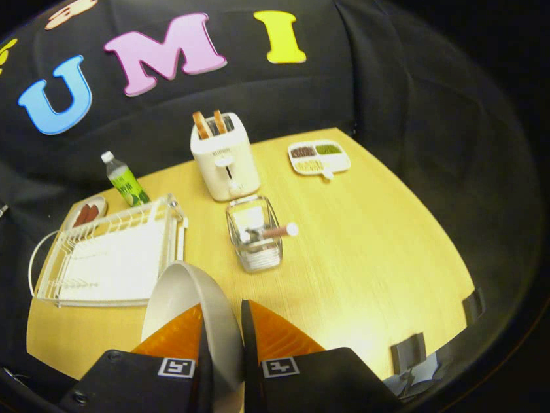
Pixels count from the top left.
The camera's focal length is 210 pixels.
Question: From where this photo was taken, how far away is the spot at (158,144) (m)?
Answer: Approx. 0.648 m.

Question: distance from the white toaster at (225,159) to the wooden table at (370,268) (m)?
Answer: Approx. 0.346 m.

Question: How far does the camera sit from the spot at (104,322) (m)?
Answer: Approx. 0.259 m.

